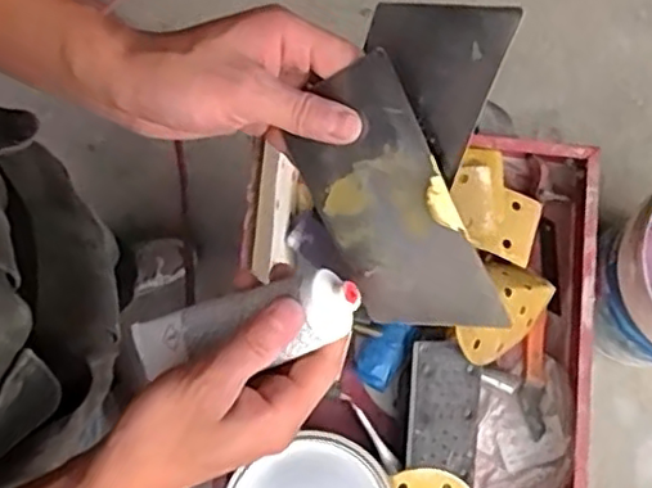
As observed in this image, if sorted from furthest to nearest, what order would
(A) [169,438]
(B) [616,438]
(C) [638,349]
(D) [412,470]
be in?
(B) [616,438] → (C) [638,349] → (D) [412,470] → (A) [169,438]

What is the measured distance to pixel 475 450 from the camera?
760 mm

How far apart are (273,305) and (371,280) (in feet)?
0.193

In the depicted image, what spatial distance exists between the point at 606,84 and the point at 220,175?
80.9cm

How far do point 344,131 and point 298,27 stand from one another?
0.053 metres

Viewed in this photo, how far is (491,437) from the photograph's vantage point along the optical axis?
77.2cm

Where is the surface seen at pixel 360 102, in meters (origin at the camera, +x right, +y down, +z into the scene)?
(0.017, -0.068, 0.378)

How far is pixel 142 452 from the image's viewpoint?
0.358 m

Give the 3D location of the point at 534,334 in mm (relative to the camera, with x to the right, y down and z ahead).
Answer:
(209, 91, 788)

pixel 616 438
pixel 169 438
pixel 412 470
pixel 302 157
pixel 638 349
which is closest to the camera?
pixel 169 438

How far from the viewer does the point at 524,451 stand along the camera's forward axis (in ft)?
2.522

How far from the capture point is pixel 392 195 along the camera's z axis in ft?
1.254

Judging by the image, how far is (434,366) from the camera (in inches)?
28.08

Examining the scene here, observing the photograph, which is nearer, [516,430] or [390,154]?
[390,154]

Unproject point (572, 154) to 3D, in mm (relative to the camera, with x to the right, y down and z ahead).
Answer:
(246, -89, 781)

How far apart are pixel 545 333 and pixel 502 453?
0.130 metres

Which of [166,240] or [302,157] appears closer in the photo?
[302,157]

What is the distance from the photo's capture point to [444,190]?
14.37 inches

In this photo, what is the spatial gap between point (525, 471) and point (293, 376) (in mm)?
463

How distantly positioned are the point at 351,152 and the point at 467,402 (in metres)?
0.412

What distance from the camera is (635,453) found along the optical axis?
1.452 metres

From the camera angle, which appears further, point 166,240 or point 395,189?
point 166,240

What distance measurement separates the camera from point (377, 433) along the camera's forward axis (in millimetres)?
736
